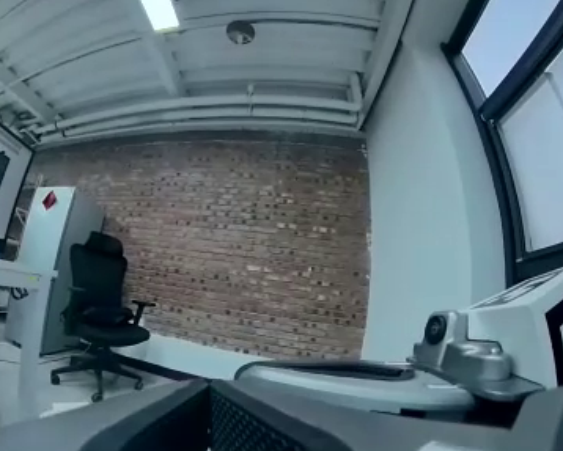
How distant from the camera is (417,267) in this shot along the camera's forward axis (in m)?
1.459

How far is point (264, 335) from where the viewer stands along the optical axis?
1852 mm

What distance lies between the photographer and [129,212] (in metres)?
2.106

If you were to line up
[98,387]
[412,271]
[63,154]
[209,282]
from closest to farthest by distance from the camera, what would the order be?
1. [98,387]
2. [412,271]
3. [209,282]
4. [63,154]

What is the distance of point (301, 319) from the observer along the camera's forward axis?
1.926m

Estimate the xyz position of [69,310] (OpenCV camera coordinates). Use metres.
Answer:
(-1.248, 0.489, 0.983)

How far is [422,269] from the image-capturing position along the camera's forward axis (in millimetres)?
1408

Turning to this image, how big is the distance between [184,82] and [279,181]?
1471 millimetres

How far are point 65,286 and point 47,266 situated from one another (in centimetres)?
25.2

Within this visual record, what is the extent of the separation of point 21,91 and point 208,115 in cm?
237.7

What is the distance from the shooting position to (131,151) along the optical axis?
2359 mm

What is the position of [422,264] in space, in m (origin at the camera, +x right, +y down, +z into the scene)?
(0.856, 0.207, 1.417)

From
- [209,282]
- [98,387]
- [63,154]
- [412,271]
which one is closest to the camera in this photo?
[98,387]

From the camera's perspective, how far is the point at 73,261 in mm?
1237

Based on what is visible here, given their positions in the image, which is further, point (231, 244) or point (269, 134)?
point (269, 134)

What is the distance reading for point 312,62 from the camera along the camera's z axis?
213.9 centimetres

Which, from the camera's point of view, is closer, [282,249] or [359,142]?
[282,249]

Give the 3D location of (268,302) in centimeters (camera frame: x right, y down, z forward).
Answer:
(-9.3, 64.4, 194.6)

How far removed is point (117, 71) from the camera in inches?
76.27

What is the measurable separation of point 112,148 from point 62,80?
3.441 ft

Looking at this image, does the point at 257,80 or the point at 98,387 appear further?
the point at 257,80

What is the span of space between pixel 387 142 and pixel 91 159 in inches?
125.18

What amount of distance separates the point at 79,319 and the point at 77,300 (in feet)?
0.467
